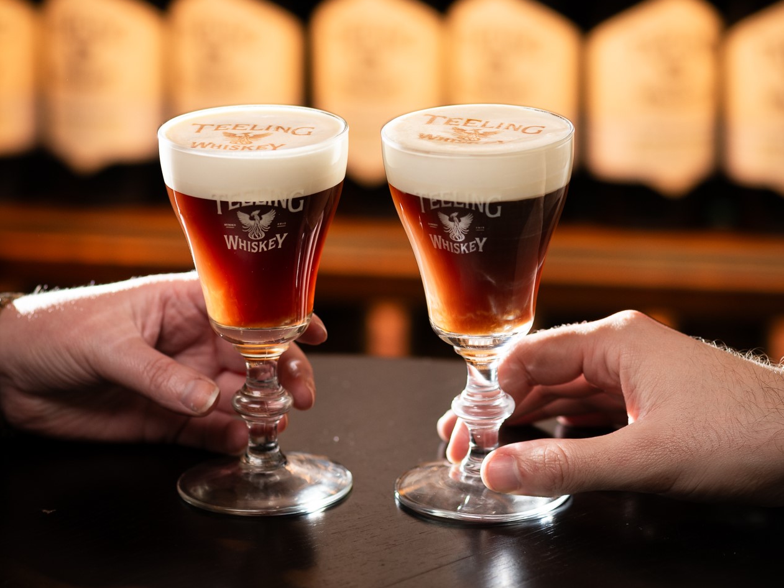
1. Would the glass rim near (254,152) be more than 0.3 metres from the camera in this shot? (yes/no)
yes
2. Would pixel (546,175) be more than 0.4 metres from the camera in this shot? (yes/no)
yes
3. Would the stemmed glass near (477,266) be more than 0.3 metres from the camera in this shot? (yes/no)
yes
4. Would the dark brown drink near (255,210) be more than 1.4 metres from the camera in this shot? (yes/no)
no
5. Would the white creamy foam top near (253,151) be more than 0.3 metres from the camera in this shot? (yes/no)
yes
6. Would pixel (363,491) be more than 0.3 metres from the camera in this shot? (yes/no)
yes
